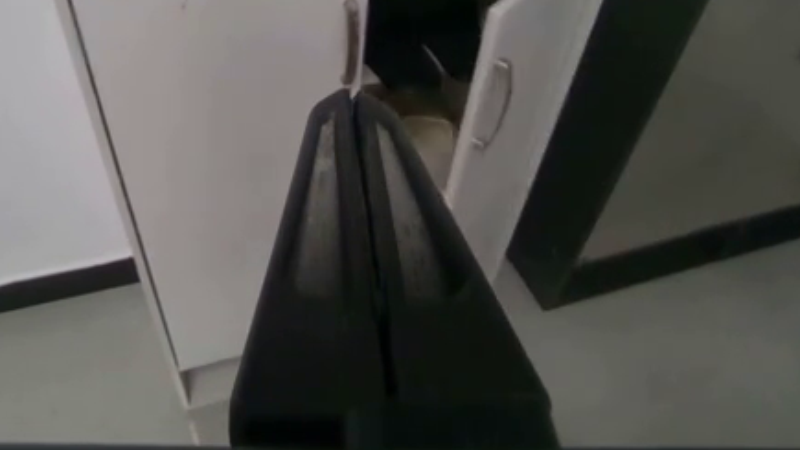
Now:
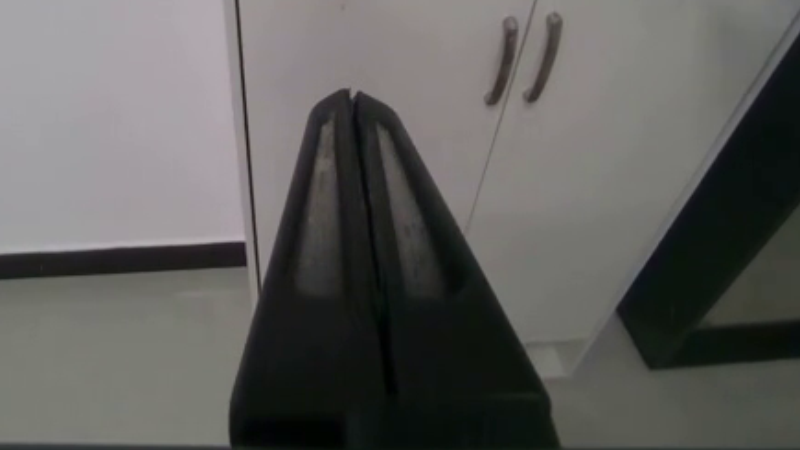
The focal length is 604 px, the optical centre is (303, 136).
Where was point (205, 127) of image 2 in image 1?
[83, 145]
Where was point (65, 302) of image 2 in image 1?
out of view
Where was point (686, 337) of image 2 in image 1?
[569, 275]
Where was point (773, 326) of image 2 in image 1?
[640, 252]
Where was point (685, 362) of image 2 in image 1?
[573, 299]
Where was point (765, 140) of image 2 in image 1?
[605, 86]
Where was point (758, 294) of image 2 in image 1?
[622, 226]
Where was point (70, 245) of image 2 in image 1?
out of view
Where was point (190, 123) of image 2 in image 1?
[67, 143]
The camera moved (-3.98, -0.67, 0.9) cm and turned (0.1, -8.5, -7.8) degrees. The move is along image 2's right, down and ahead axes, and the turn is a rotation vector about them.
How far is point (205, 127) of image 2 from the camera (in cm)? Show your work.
Same point in image 1: (83, 145)
Lens distortion: small
With the camera's turn undone = (83, 145) rotated by (-0.1, 8.5, 7.8) degrees = (180, 123)
Shift in x = 180 - 205 = -25 px
Pixels from centre = 180 - 303 = -123 px
Depth = (focal length * move right - pixels from centre * move ahead) / shift = (604 * (-3.98) - (-123) * 0.9) / (-25) = (-2403.92 - (-110.7)) / (-25) = -2293.22 / (-25) = 91.7 cm
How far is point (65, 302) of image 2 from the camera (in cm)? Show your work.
Same point in image 1: out of view, so can't triangulate
Depth by eye ≈ 107.6 cm
